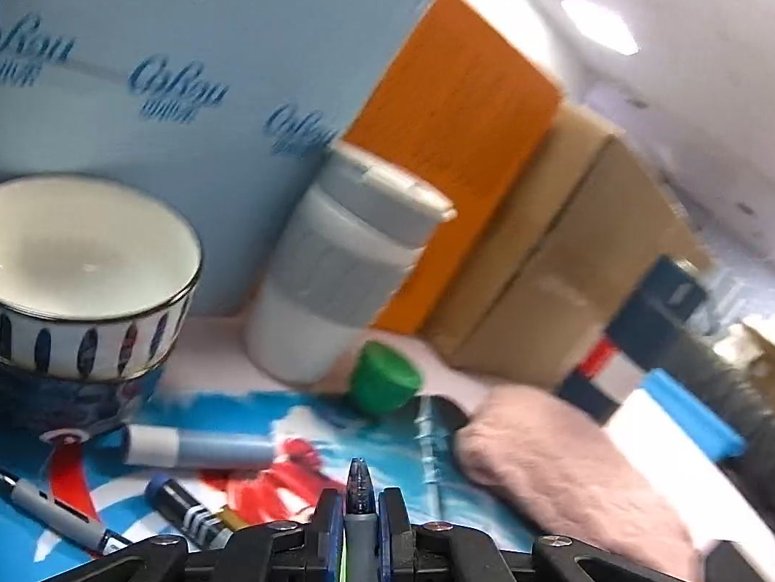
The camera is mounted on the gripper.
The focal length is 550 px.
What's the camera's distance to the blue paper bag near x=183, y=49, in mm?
The estimated depth of the blue paper bag near x=183, y=49 from the camera is 204 millimeters.
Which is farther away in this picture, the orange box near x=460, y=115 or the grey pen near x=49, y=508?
Of the pair the orange box near x=460, y=115 and the grey pen near x=49, y=508, the one farther out is the orange box.
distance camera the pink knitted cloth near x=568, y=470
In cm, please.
Along the camera's viewing axis, the pink knitted cloth near x=568, y=470 is 37.0 centimeters out.
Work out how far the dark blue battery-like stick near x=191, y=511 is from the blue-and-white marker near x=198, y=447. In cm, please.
The dark blue battery-like stick near x=191, y=511 and the blue-and-white marker near x=198, y=447 sit about 3.3 centimeters from each other.
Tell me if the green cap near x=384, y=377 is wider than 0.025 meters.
Yes.
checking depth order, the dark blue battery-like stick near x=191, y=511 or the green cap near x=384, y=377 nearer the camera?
Between the green cap near x=384, y=377 and the dark blue battery-like stick near x=191, y=511, the nearer to the camera turns out to be the dark blue battery-like stick.
